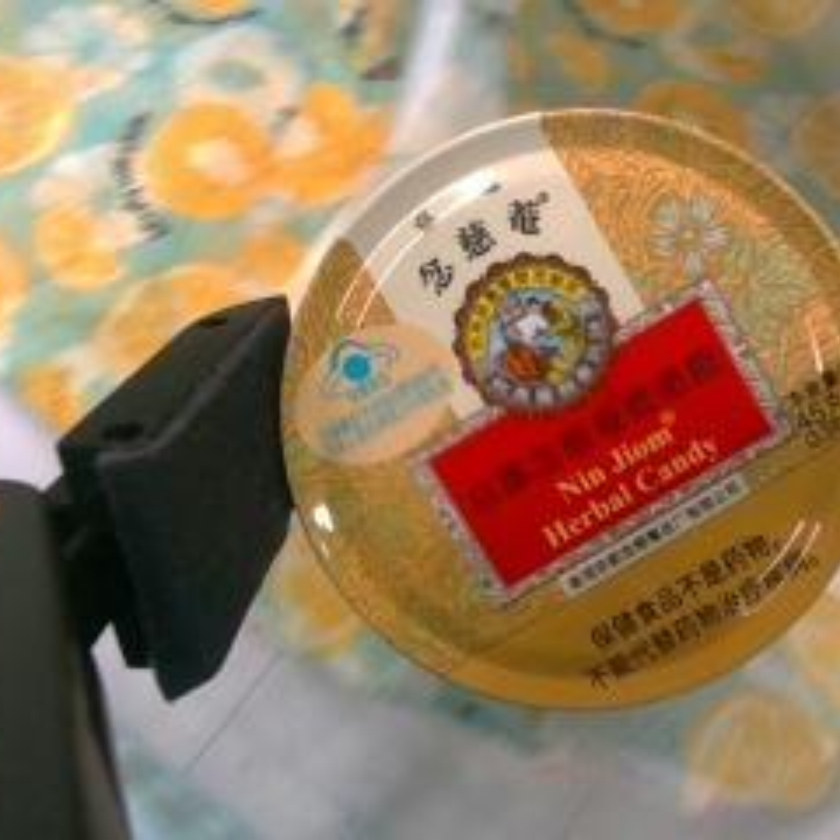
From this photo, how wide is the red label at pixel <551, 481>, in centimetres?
1.3 cm.
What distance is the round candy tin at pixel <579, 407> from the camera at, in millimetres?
78 mm.
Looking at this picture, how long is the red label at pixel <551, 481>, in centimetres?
3.2 cm.
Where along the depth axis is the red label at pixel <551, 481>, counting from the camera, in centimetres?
7.9 cm.
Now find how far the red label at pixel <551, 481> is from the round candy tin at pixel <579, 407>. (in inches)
0.3 in.
